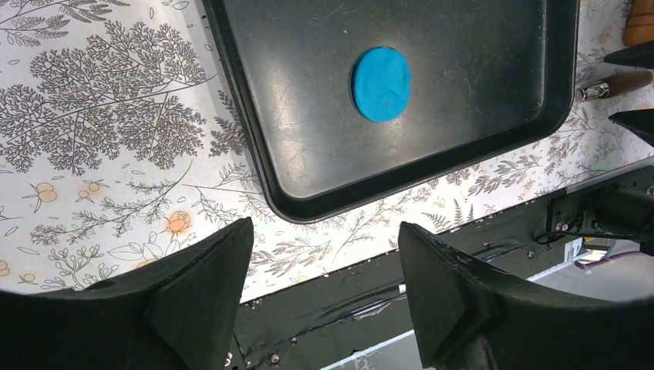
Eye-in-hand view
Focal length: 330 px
### Is the spot at pixel (x=294, y=22) further away from the camera than the spot at pixel (x=316, y=346)? Format: JSON
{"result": false}

### Find how much deeper the spot at pixel (x=74, y=38) is than the spot at pixel (x=426, y=311) in this image. Answer in centimetres. A rough figure will do. Format: JSON
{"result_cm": 11}

### How far back from the lens is the spot at pixel (x=373, y=304)? Answer in centimetres. A rough figure will do. Format: JSON
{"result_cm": 38}

### Quick one: depth of the spot at pixel (x=112, y=17)? Answer in centimetres. A rough figure will do. Format: JSON
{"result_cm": 22}

### From where this photo was taken, how far away is the spot at pixel (x=188, y=24)? Answer in centimetres. A rough figure will do. Format: JSON
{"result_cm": 24}

### In the actual world, the spot at pixel (x=373, y=304) is how far from the spot at pixel (x=112, y=17)? Answer in centimetres. A rough figure will do. Format: JSON
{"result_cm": 36}

